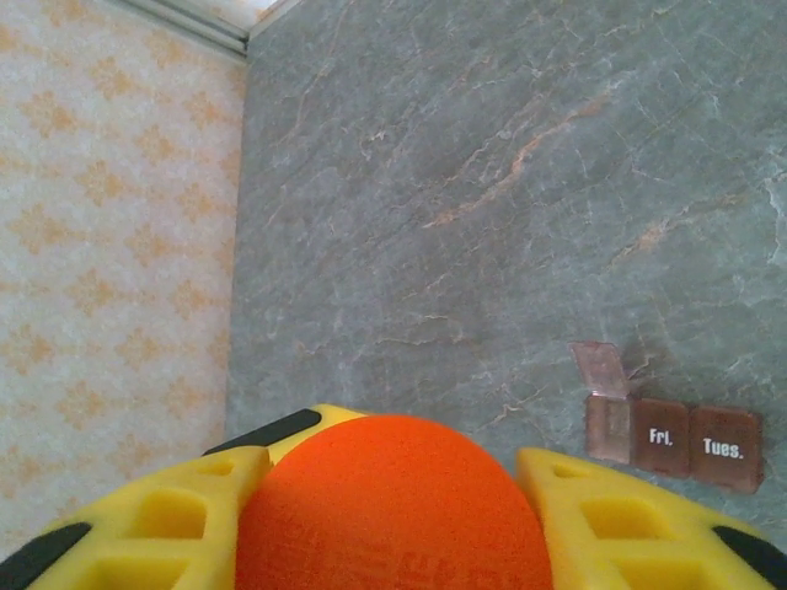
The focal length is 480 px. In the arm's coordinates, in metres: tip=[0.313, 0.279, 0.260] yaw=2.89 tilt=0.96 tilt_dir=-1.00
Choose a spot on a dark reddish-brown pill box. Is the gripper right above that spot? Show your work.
Dark reddish-brown pill box: at (726, 433)
Spot straight below the gripper: (400, 471)
Error right in the picture ~ 0.006 m
Error up in the picture ~ -0.014 m (measured parallel to the ground, though from here the point appears above the landing spot)
Picture right, in the arm's axes = (cos(yaw), sin(yaw)) = (cos(2.89), sin(2.89)) = (-0.969, 0.249)
Picture up, in the arm's axes = (-sin(yaw), cos(yaw)) = (-0.249, -0.969)
Move = error right * picture right + error up * picture up = 0.006 * (-0.969, 0.249) + (-0.014) * (-0.249, -0.969) = (-0.002, 0.015) m
Target = tip + move = (0.313, 0.279) + (-0.002, 0.015) = (0.311, 0.294) m
Length of the move = sqrt((-0.002)**2 + 0.015**2) = 0.015 m
Lined up (within 0.02 m)? 0.015 < 0.02, so yes
